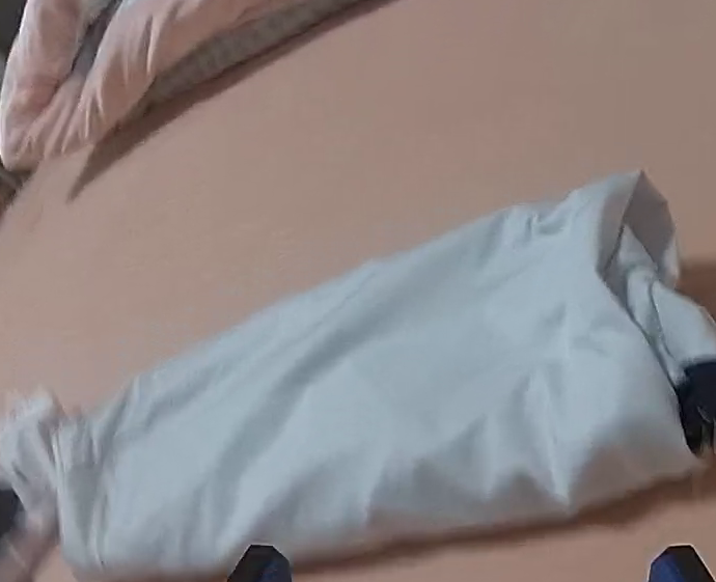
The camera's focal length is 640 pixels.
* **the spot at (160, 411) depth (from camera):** 13.4 in.
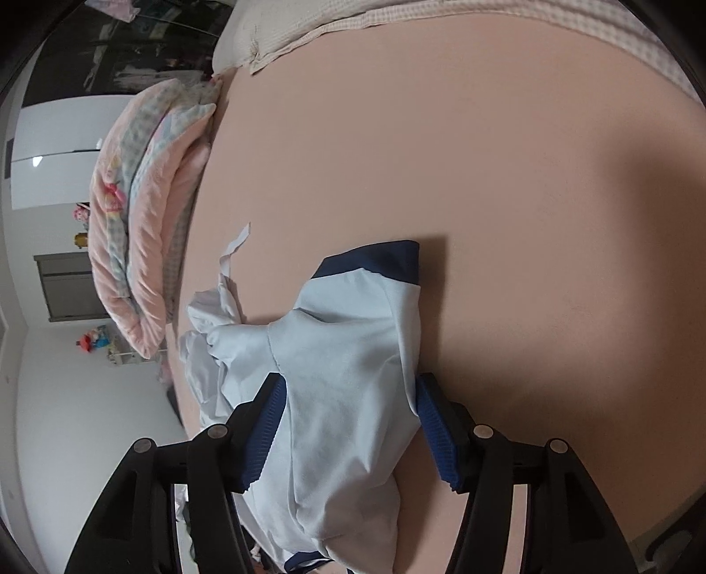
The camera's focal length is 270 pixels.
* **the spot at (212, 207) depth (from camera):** 17.2 in.
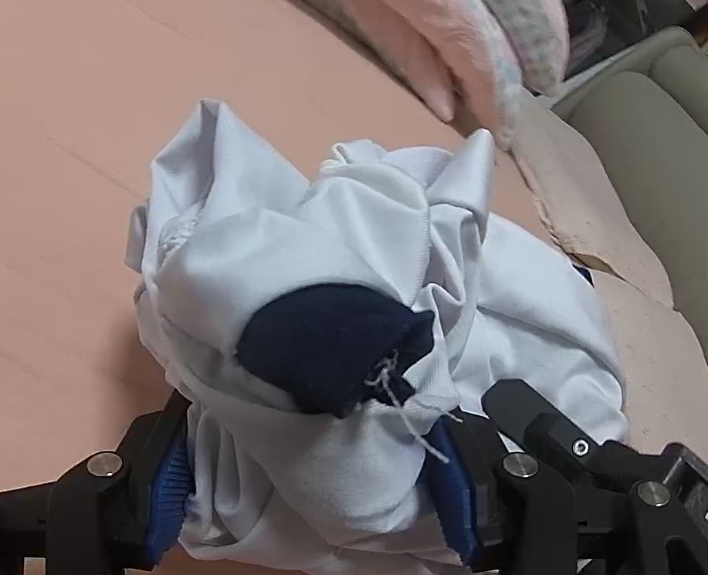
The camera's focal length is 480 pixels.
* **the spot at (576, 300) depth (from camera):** 6.4 in.
